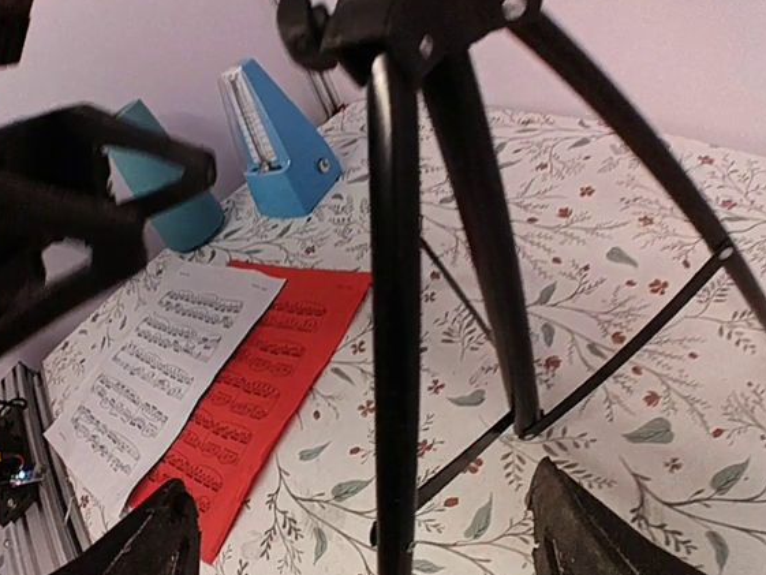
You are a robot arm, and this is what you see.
what's the forward distance to the leg at column 393, row 145 from the fingertips along the gripper's pointing direction
[1] 8.0 centimeters
[2] 22.8 centimeters
[3] 13.5 centimeters
[4] 4.7 centimeters
4
Tell me the horizontal and vertical moves to align the end effector with the leg at column 393, row 145.
[1] 0.7 centimeters to the right, 6.7 centimeters down
[2] 0.7 centimeters to the right, 6.7 centimeters up
2
what sideways move puts the gripper in line with the sheet at column 133, row 404?
[1] 23.7 centimeters to the right
[2] 23.7 centimeters to the left
2
